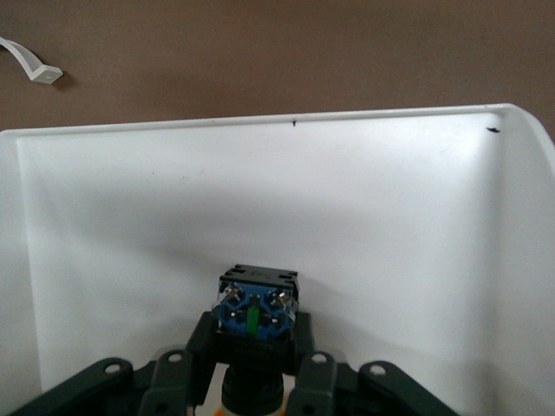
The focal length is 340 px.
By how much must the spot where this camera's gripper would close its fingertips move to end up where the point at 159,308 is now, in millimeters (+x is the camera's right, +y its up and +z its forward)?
(-56, 5, 23)

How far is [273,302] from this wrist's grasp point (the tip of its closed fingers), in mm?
28

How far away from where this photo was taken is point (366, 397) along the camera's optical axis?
10.3 centimetres

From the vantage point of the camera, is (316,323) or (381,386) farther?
(316,323)

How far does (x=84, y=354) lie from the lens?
0.197 meters

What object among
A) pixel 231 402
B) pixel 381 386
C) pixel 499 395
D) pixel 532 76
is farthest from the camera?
pixel 532 76

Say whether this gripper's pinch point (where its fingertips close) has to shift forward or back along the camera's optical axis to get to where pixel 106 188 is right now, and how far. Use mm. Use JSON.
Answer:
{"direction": "forward", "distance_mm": 19}

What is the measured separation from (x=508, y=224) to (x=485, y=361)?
0.226 feet

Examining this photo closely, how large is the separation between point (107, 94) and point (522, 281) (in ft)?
1.412

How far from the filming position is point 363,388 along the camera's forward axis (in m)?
0.105

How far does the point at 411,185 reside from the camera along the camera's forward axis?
160 mm

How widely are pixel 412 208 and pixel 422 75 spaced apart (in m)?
0.249

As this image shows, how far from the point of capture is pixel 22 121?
0.411 metres

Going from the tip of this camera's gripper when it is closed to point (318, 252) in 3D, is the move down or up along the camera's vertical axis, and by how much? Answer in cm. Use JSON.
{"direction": "up", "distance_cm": 3.8}

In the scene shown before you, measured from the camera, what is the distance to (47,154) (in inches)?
7.28

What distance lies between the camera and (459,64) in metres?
0.343

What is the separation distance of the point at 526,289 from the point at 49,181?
0.246m

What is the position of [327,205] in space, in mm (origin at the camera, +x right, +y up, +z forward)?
(24, 2, 167)

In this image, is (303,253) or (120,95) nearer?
(303,253)

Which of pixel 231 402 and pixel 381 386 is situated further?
pixel 231 402

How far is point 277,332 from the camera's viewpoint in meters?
0.142

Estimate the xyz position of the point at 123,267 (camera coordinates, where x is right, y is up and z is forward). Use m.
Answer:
(-0.088, -0.033, 0.187)

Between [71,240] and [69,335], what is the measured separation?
5.8 centimetres

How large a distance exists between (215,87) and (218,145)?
9.26 inches

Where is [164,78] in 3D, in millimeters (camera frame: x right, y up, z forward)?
(-132, 151, 383)

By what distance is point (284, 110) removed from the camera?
0.370 meters

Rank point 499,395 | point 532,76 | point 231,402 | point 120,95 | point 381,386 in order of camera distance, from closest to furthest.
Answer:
point 381,386 < point 231,402 < point 499,395 < point 532,76 < point 120,95
